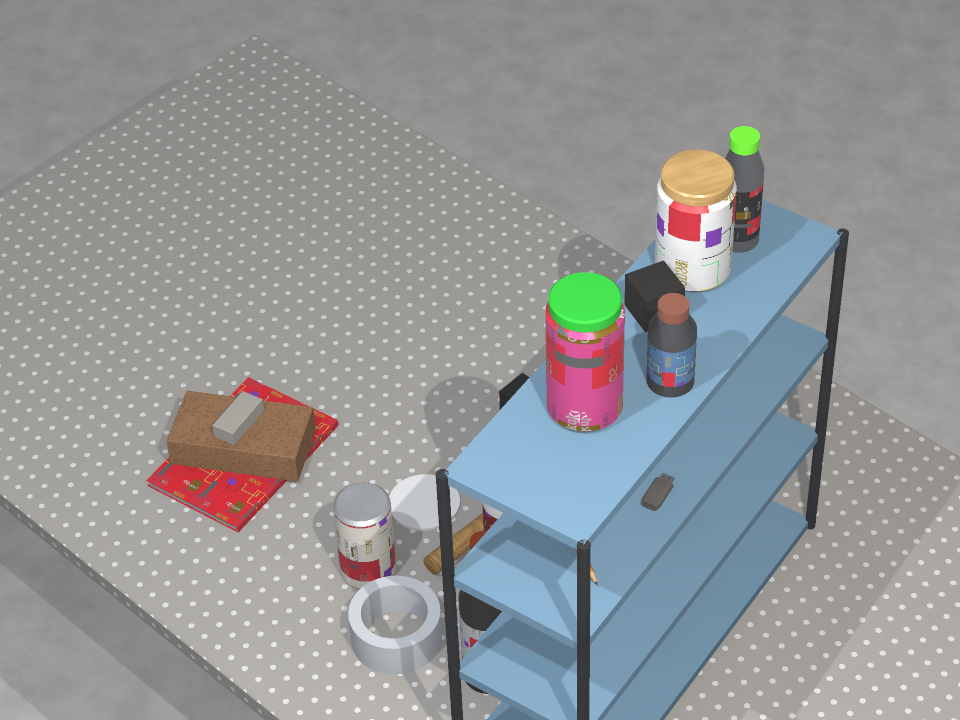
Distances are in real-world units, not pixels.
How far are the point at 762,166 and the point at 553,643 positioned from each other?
0.545 meters

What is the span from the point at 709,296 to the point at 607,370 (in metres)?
0.229

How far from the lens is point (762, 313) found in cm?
234.3

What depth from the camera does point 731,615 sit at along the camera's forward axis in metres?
2.656

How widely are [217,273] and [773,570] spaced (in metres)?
0.872

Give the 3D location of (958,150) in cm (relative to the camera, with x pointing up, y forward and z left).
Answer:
(39.6, 438.7, -90.4)

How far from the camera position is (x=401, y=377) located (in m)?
2.952

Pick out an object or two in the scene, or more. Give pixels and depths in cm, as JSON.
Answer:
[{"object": "block", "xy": [238, 417], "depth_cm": 280.8}, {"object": "can", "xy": [364, 533], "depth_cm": 263.6}]

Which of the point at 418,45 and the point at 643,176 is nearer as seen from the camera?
the point at 643,176

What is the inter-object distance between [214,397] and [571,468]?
77.9 centimetres

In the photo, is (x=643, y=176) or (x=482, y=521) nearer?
(x=482, y=521)

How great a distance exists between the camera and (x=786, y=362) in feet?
8.226

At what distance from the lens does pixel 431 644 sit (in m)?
2.622

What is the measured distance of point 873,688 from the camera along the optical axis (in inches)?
102.17

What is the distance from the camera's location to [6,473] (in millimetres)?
2858

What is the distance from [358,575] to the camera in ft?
8.832

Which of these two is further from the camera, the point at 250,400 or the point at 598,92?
the point at 598,92

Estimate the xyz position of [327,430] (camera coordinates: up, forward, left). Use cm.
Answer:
(-8.7, 287.8, 18.9)
